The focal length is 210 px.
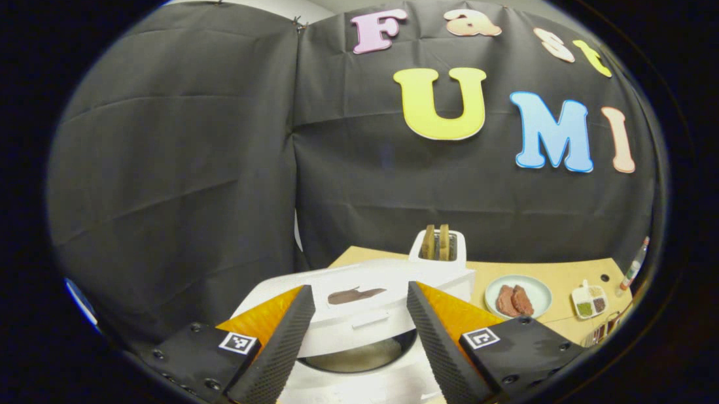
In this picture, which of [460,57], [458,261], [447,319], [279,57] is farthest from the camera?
[279,57]

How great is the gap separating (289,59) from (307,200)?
890 mm

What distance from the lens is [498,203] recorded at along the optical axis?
0.63 metres

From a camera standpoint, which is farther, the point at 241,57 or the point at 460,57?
the point at 241,57

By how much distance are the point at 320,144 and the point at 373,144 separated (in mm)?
262

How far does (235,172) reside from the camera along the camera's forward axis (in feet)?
2.43

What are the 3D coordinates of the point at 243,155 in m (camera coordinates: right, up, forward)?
(-0.488, 0.219, 0.764)

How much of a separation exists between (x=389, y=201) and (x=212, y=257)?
0.78 metres

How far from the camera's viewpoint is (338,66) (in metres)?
0.78

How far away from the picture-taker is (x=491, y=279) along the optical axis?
0.50 m

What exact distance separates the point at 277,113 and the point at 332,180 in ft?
1.54

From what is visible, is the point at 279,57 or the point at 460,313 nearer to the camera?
the point at 460,313

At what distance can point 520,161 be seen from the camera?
55.7cm

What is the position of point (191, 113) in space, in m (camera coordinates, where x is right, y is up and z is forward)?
(-0.628, 0.374, 0.521)

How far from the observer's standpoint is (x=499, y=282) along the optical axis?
44.9 centimetres

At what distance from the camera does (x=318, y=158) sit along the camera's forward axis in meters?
0.92

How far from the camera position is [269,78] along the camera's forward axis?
2.534ft

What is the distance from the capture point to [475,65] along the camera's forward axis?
530 mm

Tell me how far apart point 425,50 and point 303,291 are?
3.121ft

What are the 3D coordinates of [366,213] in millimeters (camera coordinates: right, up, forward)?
(28, -55, 873)

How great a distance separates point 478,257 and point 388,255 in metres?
0.37

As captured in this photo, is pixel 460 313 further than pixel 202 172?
No

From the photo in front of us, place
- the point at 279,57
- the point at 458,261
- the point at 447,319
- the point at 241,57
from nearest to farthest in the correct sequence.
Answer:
the point at 447,319
the point at 458,261
the point at 241,57
the point at 279,57
